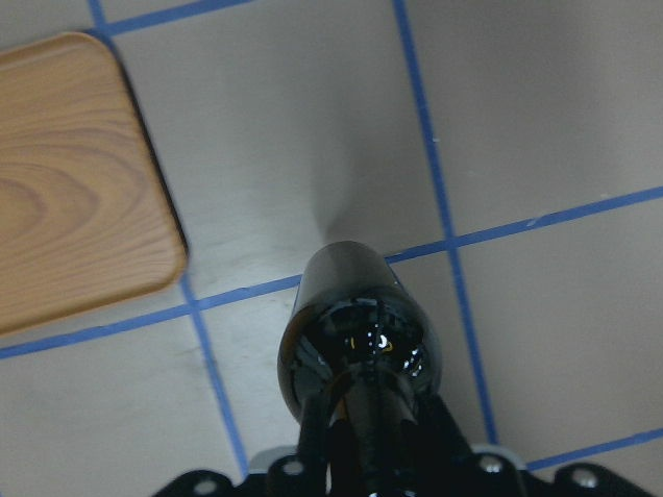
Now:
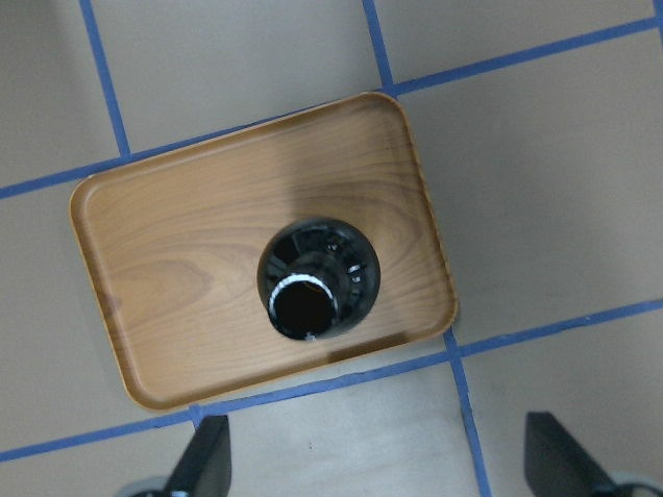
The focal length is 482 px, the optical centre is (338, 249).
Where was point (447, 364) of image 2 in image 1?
[187, 317]
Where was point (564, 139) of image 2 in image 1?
[292, 83]
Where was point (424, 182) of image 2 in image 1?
[142, 131]
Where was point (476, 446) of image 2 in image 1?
[222, 395]
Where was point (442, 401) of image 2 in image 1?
[184, 353]
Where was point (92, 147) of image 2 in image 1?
out of view
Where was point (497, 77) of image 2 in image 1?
[217, 15]
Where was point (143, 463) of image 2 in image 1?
out of view
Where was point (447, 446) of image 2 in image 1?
[193, 396]
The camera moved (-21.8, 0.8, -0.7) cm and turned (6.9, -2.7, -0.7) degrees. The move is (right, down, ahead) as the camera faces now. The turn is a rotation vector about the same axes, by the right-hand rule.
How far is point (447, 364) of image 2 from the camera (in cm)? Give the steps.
Match in image 1: (187, 317)
Lens distortion: small
Corrected for the turn = (187, 317) rotated by (-6.9, 2.7, 0.7) degrees = (207, 374)
Parallax in x = 207 - 447 = -240 px
Pixels from centre = 207 - 338 = -131 px
Depth = (focal length * move right - pixels from centre * move ahead) / parallax = (482 * (-21.8) - (-131) * (-0.7)) / (-240) = (-10507.6 - 91.7) / (-240) = -10599.3 / (-240) = 44.2 cm
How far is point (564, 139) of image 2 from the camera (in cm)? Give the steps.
Match in image 1: (292, 83)
Lens distortion: small
Corrected for the turn = (292, 83) rotated by (-6.9, 2.7, 0.7) degrees = (318, 146)
Parallax in x = 318 - 564 = -246 px
Pixels from centre = 318 - 338 = -20 px
Depth = (focal length * move right - pixels from centre * move ahead) / parallax = (482 * (-21.8) - (-20) * (-0.7)) / (-246) = (-10507.6 - 14) / (-246) = -10521.6 / (-246) = 42.8 cm
